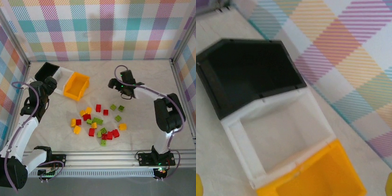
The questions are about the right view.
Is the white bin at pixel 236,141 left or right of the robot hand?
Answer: left
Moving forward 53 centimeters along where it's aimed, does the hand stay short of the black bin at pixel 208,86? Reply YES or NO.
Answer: NO
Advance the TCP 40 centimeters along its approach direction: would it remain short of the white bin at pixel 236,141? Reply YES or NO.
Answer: NO
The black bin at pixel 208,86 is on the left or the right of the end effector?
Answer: left
